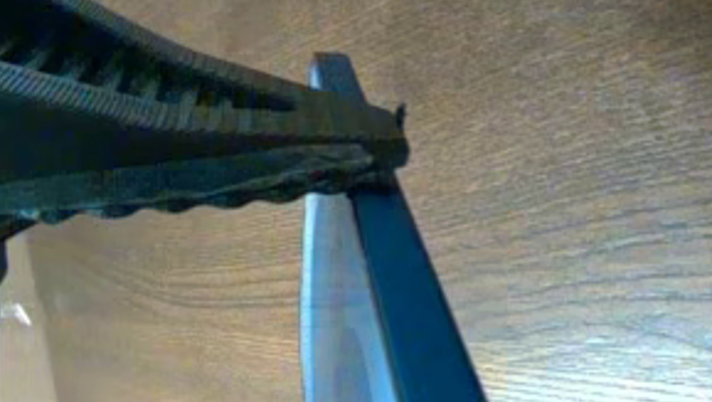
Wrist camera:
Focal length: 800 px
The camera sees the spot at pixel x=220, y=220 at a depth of 42.0 cm.
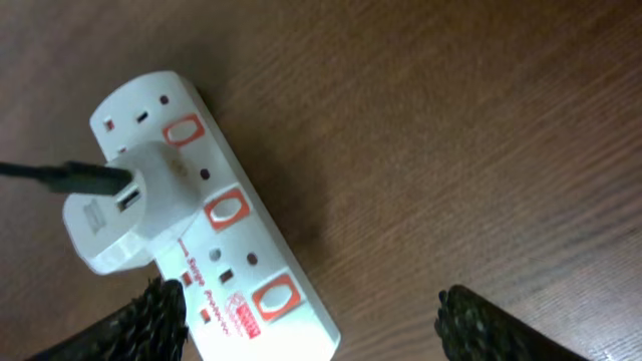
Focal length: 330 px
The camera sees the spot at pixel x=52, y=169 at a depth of 12.4 cm.
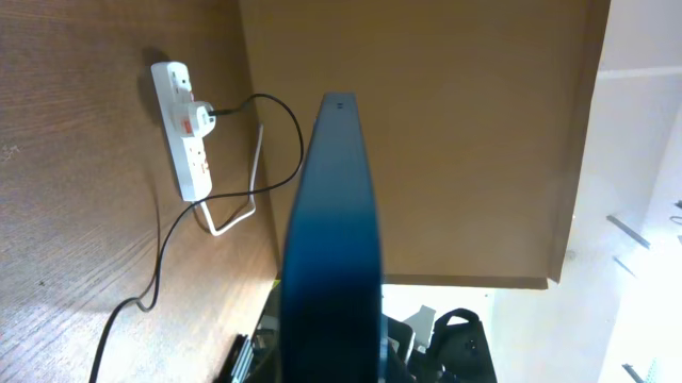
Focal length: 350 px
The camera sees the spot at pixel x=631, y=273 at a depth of 279.2 cm.
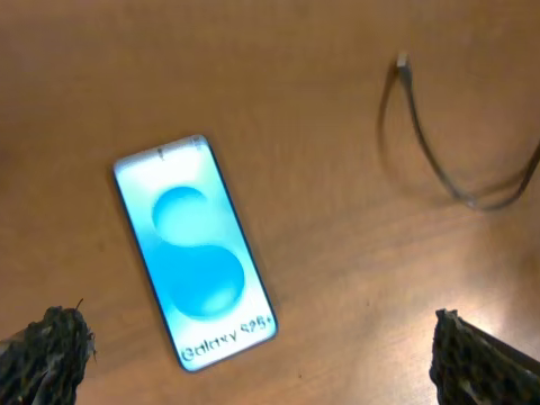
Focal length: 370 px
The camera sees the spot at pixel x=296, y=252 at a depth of 29.4 cm.
